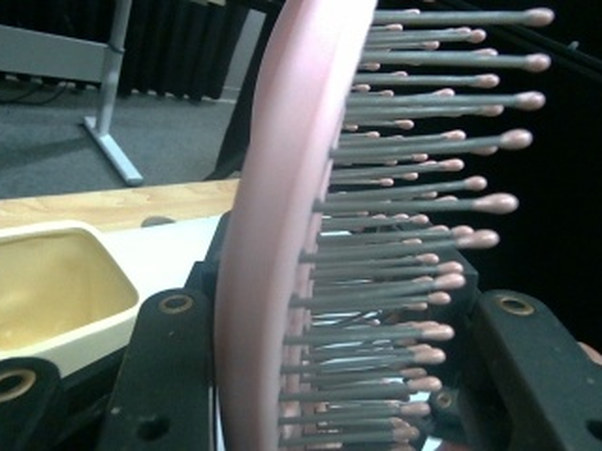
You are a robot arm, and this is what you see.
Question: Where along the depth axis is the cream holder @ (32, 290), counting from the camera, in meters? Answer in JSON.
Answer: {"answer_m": 0.242}

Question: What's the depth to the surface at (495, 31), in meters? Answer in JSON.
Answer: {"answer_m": 0.971}

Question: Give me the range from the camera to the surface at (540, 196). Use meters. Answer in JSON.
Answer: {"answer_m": 0.910}

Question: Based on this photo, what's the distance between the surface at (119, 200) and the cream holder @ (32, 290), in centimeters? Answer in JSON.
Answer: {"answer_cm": 26.2}

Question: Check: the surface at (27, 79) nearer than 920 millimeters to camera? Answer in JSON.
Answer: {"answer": false}

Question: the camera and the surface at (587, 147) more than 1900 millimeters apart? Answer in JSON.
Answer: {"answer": false}

